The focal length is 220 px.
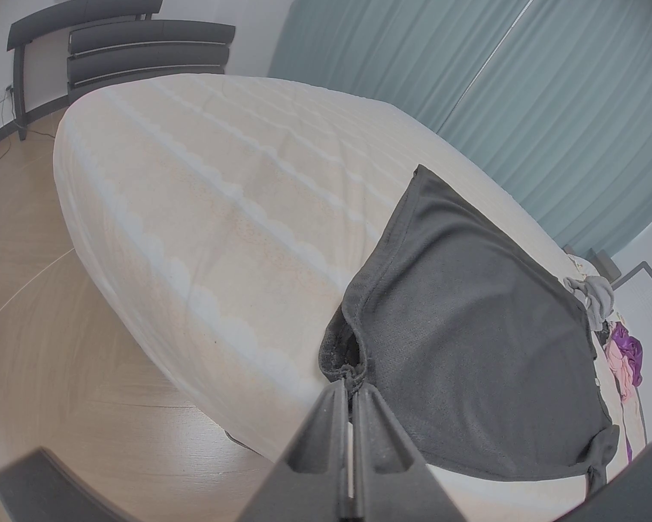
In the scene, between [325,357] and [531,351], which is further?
[531,351]

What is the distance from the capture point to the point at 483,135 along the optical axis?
115.8 cm

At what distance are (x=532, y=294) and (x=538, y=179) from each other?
58.58 inches

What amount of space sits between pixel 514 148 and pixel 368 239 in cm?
165.7

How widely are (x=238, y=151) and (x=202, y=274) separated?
14.8cm

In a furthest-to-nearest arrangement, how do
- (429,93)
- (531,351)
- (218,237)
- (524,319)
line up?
(429,93) → (524,319) → (531,351) → (218,237)

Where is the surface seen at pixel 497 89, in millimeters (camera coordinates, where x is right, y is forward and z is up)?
(1051, 955, 1127)

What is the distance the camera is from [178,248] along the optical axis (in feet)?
0.44

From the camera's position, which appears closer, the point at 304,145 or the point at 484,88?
the point at 304,145

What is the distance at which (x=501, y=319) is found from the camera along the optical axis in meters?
0.19

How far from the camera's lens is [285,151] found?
9.67 inches

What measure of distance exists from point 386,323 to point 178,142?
25.5cm

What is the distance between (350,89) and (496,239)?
1.75 metres

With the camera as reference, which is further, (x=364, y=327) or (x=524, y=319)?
(x=524, y=319)

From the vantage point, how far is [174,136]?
19.6 cm

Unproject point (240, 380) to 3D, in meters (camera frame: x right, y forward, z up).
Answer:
(-0.049, 0.110, -0.065)

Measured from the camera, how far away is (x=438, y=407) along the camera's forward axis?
0.362 feet

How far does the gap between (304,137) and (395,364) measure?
0.30 meters

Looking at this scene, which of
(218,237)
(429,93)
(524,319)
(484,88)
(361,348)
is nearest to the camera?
(361,348)

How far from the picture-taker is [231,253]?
0.14 meters

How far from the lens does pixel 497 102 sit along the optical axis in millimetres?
997

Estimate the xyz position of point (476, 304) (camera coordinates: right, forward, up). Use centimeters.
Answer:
(14.6, 18.4, -4.2)

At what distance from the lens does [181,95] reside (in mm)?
263
